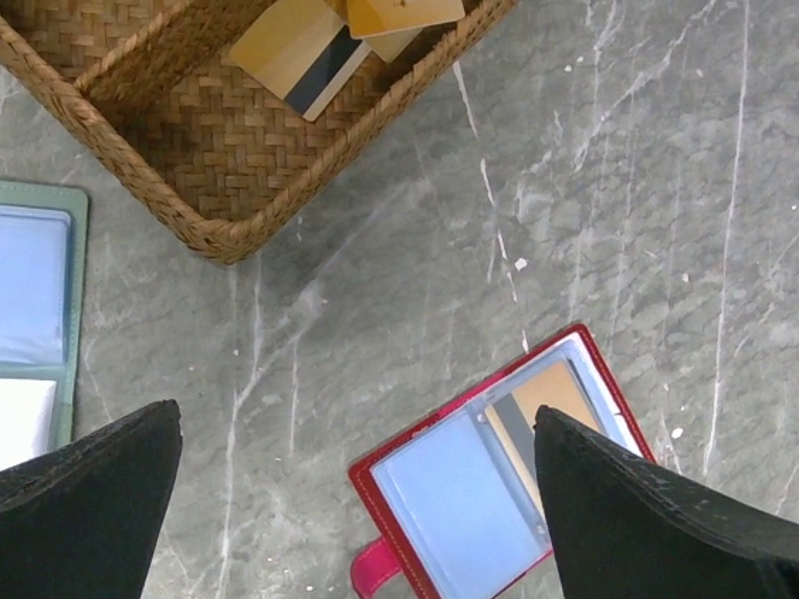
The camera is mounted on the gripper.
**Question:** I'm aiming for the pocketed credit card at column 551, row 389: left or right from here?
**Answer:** right

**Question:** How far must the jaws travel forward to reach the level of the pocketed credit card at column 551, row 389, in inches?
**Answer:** 4.5

